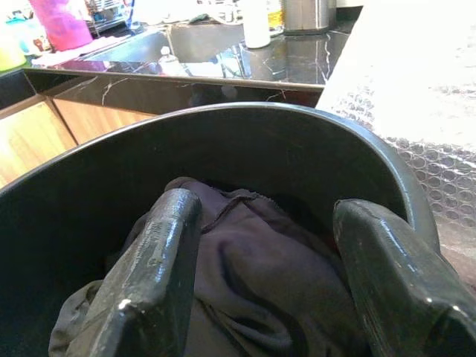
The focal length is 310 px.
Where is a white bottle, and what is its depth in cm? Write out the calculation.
Location: (258, 18)
Edge pixels: (243, 24), (268, 22)
Apparent size = √((268 − 243)² + (24 − 22)²) = 25 px
Real size ≈ 5.5 cm
Distance = focal length × real size / apparent size = 310 × 5.5 / 25 = 68.2 cm
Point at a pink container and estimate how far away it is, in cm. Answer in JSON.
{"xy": [60, 18], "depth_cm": 110.9}
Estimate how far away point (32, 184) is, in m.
0.258
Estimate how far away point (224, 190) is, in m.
0.319
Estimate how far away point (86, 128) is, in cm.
105.7
